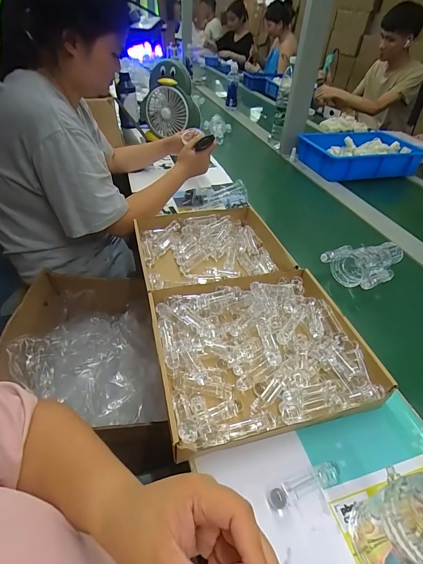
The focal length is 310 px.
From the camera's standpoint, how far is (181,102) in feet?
4.005

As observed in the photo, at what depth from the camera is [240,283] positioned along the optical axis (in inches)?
23.33

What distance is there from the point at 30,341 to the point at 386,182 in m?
1.248

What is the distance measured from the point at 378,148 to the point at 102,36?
42.80 inches

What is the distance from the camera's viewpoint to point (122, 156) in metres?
1.023

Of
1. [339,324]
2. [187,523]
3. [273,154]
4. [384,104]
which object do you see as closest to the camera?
[187,523]

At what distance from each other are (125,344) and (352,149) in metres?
1.154

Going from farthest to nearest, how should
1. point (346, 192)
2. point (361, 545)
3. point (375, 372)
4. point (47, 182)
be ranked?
point (346, 192), point (47, 182), point (375, 372), point (361, 545)

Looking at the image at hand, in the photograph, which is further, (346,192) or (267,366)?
(346,192)

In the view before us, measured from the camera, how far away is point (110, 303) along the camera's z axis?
2.767ft

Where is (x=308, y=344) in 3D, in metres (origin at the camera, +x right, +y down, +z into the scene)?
(0.158, 0.103, 0.506)

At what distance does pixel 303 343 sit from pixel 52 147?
24.03 inches

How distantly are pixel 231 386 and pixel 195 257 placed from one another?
31.8 centimetres

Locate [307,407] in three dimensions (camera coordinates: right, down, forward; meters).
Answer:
(0.129, 0.168, 0.412)

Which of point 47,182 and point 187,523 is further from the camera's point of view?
point 47,182

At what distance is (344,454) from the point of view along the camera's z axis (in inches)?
16.24

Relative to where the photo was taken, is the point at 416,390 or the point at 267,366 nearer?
the point at 267,366

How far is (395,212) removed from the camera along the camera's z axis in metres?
1.172

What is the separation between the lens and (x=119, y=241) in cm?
97.9

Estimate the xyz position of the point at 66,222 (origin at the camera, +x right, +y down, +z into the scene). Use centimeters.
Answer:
(-34.7, -14.2, 73.6)

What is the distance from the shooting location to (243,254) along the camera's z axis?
2.295 ft

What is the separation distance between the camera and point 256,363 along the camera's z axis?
0.492m

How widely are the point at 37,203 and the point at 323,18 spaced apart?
108.6 cm
